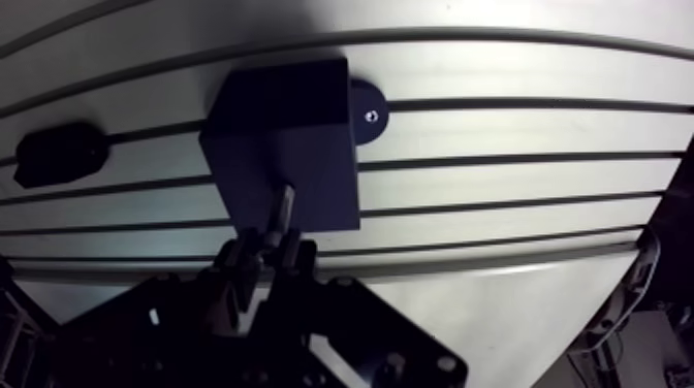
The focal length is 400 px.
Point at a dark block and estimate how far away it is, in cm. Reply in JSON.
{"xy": [276, 136], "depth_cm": 18.3}
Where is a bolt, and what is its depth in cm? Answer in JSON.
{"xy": [372, 115], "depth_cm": 24.1}
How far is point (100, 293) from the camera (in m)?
0.407
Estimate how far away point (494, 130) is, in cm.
26.1
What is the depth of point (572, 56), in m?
0.215
